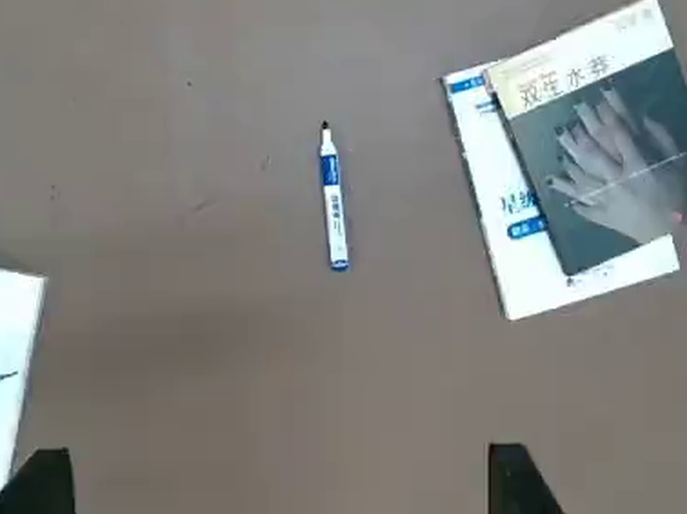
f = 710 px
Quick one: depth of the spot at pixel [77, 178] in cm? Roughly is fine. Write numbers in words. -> sixty-three centimetres
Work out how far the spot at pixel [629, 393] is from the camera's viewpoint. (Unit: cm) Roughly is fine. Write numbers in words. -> seventy-one centimetres
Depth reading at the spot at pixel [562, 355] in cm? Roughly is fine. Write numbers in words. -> seventy centimetres
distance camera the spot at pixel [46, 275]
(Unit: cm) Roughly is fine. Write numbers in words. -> sixty-four centimetres
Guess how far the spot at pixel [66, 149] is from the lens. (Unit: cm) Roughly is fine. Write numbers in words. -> sixty-three centimetres
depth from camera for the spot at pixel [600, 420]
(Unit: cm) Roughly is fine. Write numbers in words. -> seventy-one centimetres
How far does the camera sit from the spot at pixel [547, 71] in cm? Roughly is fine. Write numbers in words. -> sixty-three centimetres
